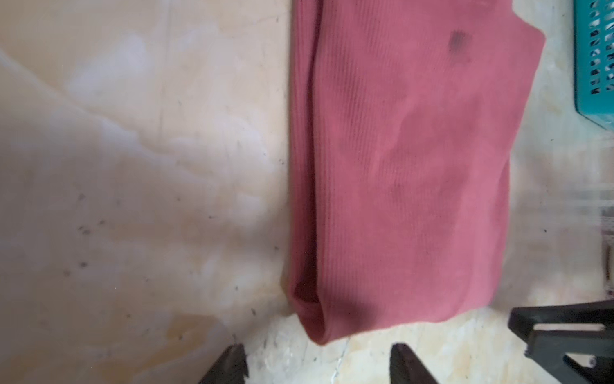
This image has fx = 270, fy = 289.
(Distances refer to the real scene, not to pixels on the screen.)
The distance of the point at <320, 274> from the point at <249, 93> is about sixty-nine millimetres.
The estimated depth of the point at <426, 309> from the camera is one hundred thirty-four millimetres.
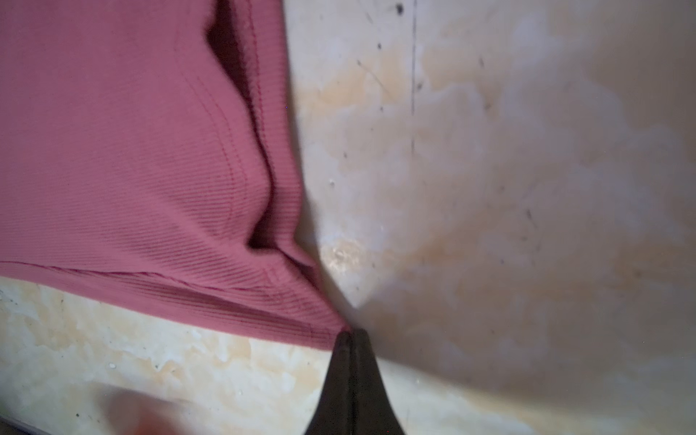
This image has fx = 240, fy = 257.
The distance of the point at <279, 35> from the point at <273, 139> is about twenty-nine millimetres.
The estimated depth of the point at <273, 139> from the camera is eighty-three millimetres.
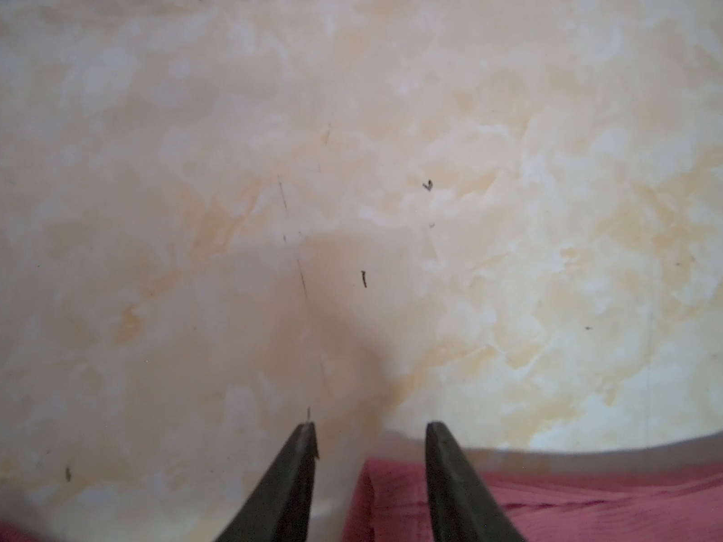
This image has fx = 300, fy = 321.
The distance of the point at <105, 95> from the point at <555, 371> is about two hundred twenty-five millimetres.
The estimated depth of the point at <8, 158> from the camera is one hundred thirty-eight millimetres.
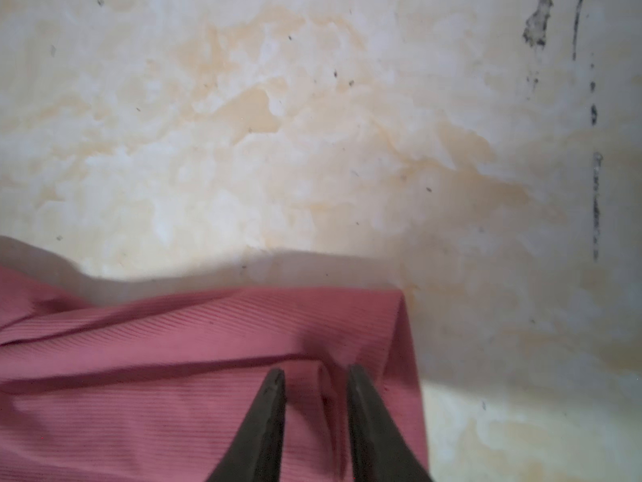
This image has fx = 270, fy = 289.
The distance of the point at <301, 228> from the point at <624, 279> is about one hundred thirty-six millimetres.
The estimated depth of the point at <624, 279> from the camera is one hundred thirteen millimetres.
